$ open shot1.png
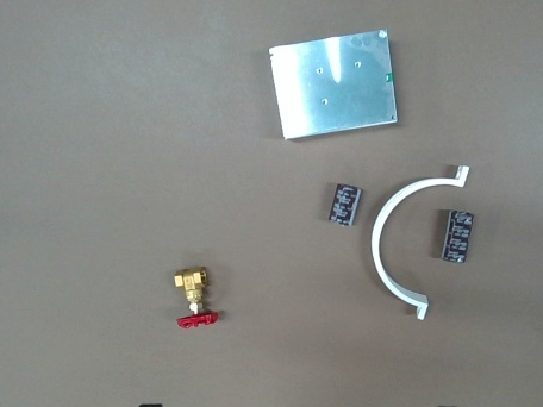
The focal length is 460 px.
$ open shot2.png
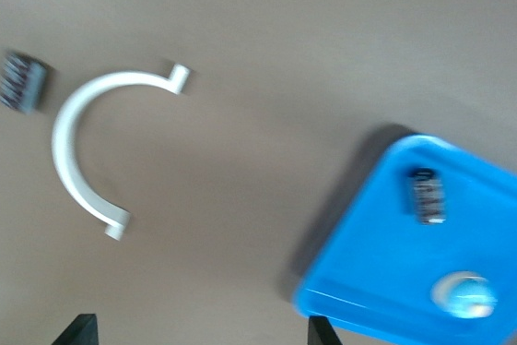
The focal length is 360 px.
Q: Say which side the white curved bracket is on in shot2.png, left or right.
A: Left
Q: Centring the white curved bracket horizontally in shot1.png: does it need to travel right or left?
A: Left
